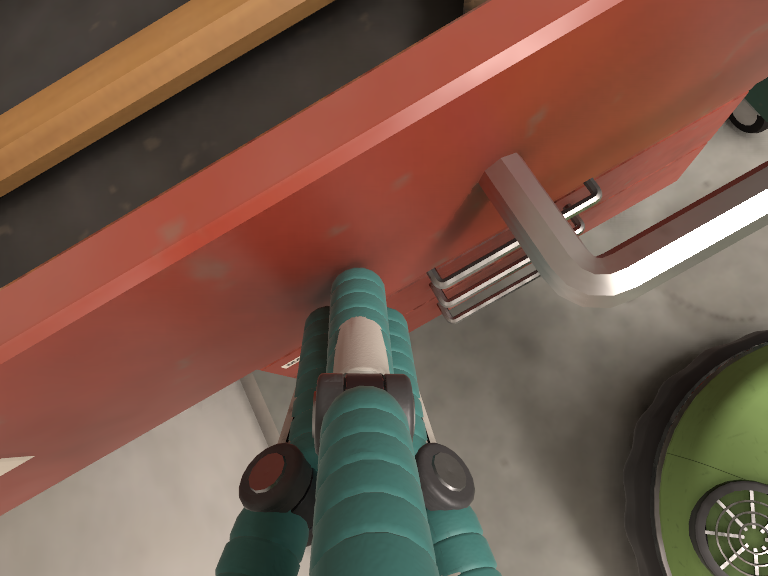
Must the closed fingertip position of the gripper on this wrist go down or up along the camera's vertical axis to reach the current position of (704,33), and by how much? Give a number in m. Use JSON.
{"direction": "up", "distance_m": 0.069}

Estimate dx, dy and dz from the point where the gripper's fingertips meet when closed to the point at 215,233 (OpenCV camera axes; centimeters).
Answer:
(-2.3, -2.2, -3.9)

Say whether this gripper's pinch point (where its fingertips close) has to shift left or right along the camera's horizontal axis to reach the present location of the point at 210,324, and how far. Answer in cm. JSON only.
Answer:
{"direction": "left", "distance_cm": 3.4}

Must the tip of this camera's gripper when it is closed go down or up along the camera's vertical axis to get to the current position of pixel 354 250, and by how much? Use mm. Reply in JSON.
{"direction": "up", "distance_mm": 21}

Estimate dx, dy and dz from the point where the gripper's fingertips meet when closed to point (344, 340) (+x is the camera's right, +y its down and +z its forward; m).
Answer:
(-0.001, -0.002, -0.026)

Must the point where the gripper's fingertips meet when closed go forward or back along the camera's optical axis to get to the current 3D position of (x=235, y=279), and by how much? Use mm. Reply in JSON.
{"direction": "back", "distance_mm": 22}

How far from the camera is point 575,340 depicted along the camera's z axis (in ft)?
3.20

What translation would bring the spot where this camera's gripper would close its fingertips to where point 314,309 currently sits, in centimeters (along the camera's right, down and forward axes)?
(-1.3, -0.6, 1.7)

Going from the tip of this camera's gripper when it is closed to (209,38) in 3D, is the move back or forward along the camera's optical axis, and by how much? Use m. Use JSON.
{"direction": "forward", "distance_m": 0.046}

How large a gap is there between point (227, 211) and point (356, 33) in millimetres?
131

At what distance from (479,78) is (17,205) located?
0.636 feet

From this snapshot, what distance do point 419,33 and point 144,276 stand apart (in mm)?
142

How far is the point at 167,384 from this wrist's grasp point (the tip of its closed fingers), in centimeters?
5.6

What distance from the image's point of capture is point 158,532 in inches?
23.97

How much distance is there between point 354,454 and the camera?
0.07 m

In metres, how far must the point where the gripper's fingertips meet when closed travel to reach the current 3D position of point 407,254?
0.03

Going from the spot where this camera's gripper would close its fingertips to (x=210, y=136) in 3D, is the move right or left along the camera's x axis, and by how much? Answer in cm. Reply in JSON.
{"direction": "left", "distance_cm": 5.8}

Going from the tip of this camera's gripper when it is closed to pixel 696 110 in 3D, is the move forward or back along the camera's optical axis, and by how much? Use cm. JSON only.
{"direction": "forward", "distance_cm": 2.8}

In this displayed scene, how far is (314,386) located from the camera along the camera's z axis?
0.369 feet

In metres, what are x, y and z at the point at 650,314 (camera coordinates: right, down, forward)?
(0.497, 0.049, 0.963)
